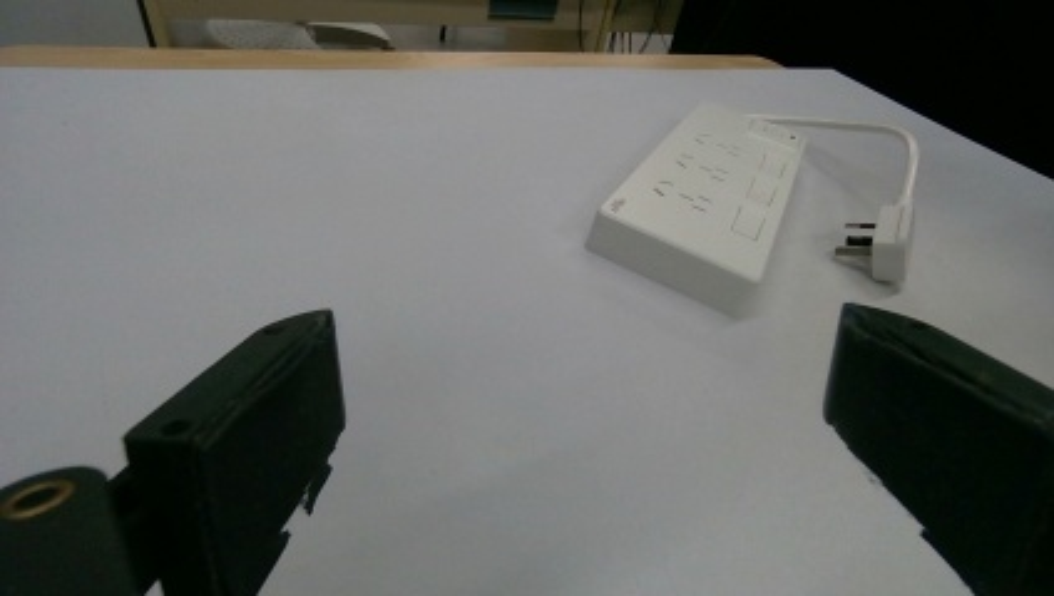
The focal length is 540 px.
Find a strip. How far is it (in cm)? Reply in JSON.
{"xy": [704, 207], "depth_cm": 29.1}
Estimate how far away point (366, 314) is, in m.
0.22
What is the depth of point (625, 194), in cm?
28.5
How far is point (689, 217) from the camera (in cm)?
28.1
